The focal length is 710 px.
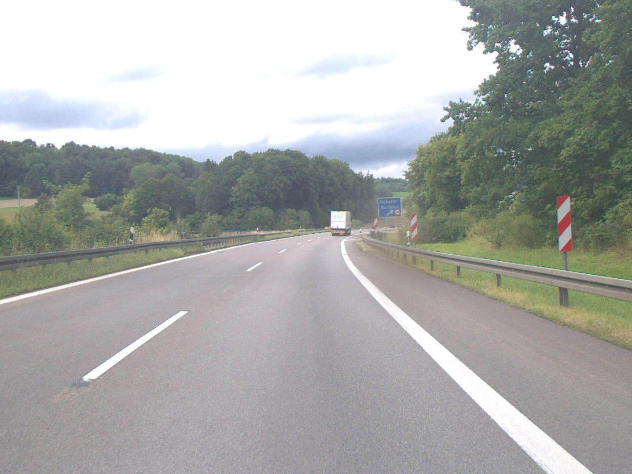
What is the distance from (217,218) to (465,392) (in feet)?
204

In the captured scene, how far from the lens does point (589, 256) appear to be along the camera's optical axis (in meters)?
24.4

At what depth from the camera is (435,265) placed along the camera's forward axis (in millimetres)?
27526

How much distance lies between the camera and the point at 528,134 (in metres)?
29.2

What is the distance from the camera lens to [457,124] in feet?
110

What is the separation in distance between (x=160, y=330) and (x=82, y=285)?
8398 mm

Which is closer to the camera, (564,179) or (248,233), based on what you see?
(564,179)

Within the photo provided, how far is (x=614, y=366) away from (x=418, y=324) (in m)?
3.81

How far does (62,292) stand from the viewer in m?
16.3

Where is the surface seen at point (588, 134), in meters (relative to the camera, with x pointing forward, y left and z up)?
(23.81, -9.13, 3.28)

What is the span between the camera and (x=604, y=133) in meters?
25.0

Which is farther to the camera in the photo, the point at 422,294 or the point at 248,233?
the point at 248,233

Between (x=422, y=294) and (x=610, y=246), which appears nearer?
(x=422, y=294)

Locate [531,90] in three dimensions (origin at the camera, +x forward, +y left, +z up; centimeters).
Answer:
(3334, -1012, 654)

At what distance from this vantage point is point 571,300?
547 inches

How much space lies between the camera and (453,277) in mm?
20675

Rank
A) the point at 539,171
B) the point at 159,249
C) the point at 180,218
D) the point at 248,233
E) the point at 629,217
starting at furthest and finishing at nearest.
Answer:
the point at 248,233, the point at 180,218, the point at 159,249, the point at 539,171, the point at 629,217

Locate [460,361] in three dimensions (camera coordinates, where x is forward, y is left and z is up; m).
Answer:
(8.35, -1.69, -1.39)

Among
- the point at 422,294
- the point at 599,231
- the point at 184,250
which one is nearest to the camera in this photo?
the point at 422,294

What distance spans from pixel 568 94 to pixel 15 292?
22.1 meters

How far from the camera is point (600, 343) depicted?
9665 mm

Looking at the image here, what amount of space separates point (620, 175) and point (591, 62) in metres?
4.69

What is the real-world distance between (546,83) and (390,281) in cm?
1369
